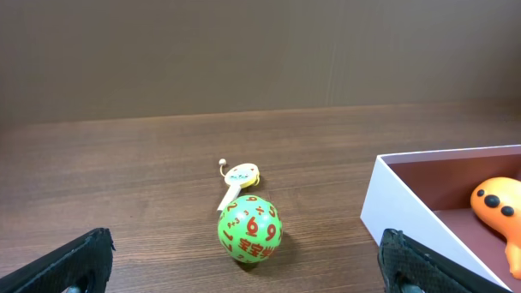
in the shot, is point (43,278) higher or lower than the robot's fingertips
lower
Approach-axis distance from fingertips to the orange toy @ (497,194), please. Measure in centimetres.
~17.1 cm
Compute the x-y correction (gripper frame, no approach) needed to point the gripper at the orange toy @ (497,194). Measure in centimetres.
26.8 cm to the right; 10.7 cm down
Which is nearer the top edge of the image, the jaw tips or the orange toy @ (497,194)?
the orange toy @ (497,194)
